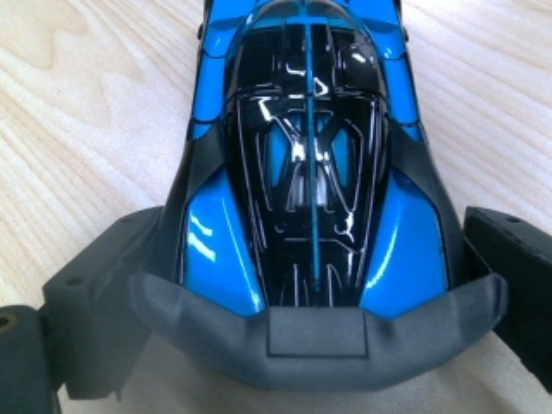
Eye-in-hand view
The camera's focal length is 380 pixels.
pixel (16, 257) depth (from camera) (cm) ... 11
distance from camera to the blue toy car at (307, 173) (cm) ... 7
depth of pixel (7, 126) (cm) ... 13
